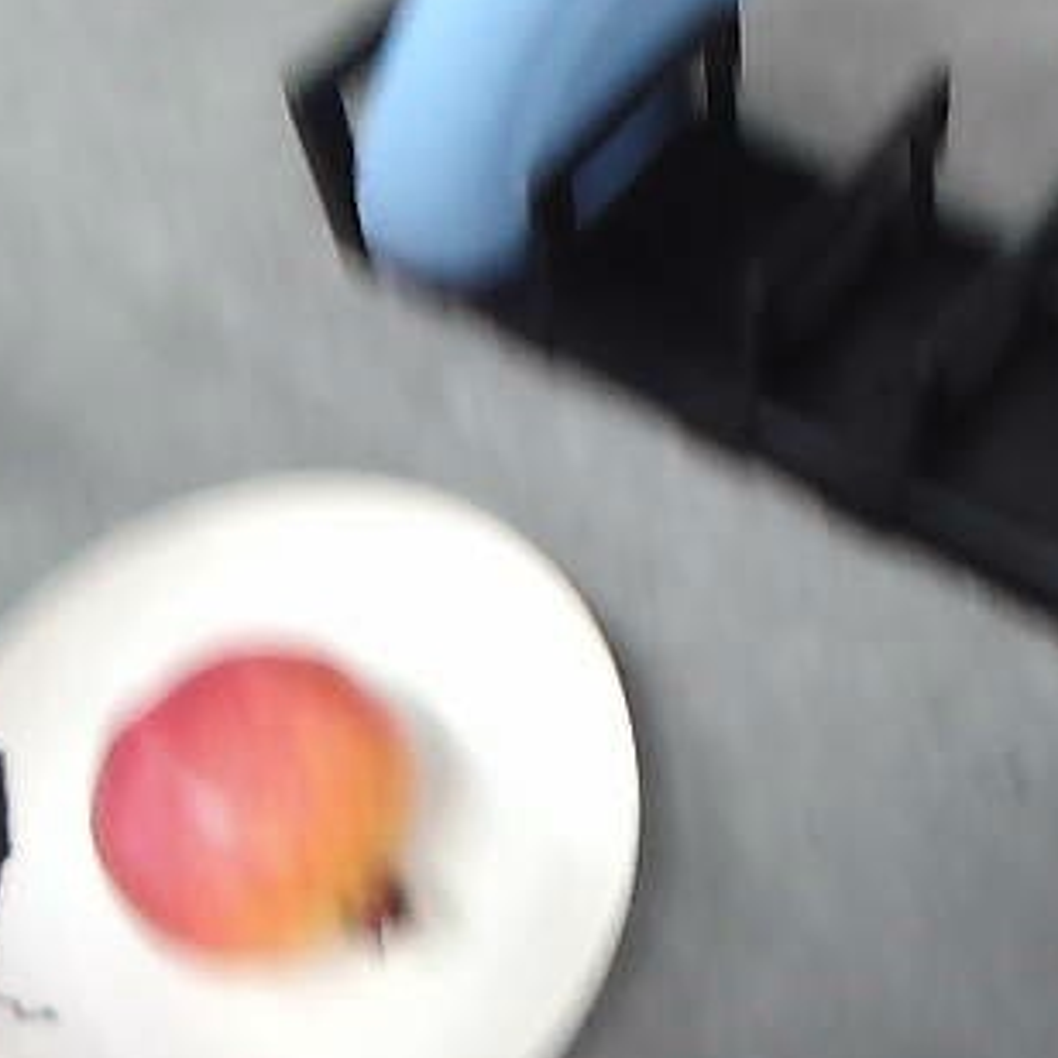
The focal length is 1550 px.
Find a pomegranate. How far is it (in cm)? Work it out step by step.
Pixel: (252, 802)
Endpoints: (94, 805), (413, 805)
Size in pixels = 413 - 94 = 319 px
Actual size ≈ 7.3 cm
Depth = focal length × actual size / size in pixels = 1550 × 7.3 / 319 = 35.5 cm
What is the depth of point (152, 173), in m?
0.627
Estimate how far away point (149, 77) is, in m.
0.668
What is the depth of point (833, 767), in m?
0.422
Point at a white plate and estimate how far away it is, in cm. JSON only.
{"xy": [503, 699], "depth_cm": 44.2}
